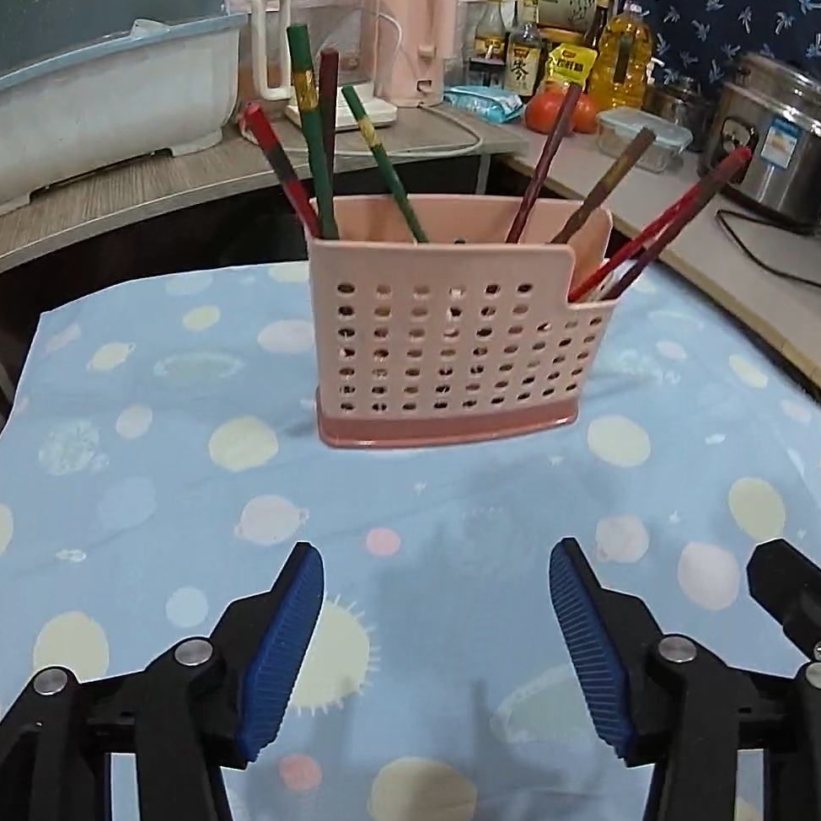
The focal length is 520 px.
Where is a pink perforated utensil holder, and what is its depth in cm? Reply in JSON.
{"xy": [443, 340], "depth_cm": 28.6}
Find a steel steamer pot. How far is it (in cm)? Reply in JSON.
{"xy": [786, 115], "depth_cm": 54.4}
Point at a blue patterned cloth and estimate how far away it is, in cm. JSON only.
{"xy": [434, 804], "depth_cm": 19.0}
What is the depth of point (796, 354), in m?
0.432
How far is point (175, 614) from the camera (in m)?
0.241
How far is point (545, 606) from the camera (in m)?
0.269
